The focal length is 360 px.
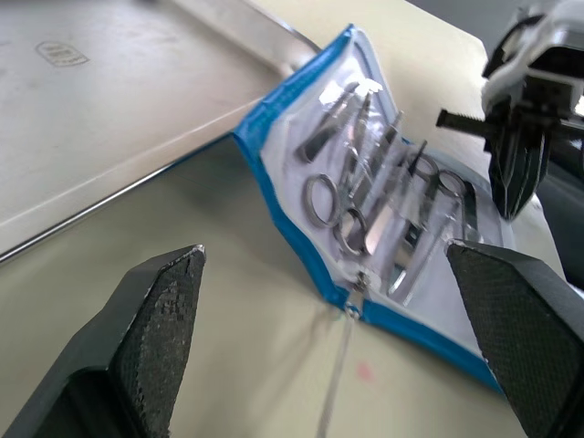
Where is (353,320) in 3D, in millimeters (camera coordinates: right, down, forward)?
(27, 45, 158)

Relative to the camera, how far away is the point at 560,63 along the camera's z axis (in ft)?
0.69

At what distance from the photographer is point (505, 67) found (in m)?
0.24

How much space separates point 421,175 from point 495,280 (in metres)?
0.17

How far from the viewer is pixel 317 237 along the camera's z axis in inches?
5.87

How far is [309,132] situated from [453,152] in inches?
7.23

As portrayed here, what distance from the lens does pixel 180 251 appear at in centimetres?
9.0

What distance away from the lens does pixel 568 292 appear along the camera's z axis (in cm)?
6.5

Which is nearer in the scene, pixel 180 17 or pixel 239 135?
pixel 239 135

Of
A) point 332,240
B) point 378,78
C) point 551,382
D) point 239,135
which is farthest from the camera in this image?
point 378,78

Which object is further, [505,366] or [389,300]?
[389,300]

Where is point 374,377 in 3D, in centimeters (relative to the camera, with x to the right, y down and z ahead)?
(3.3, 6.4, 14.5)

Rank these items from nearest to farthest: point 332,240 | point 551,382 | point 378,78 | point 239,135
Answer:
point 551,382, point 239,135, point 332,240, point 378,78

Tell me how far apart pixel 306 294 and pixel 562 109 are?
20.9 cm

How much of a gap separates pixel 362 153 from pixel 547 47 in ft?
0.41

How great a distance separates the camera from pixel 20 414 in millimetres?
51

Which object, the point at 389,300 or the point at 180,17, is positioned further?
the point at 180,17

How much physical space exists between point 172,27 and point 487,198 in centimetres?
25.7

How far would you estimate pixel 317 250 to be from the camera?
143mm

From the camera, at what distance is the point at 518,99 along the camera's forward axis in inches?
9.22

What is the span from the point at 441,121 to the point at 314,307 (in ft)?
0.66

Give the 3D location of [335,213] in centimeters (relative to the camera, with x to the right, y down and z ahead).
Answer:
(2.0, -0.2, 17.0)

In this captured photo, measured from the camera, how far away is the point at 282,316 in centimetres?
14.9
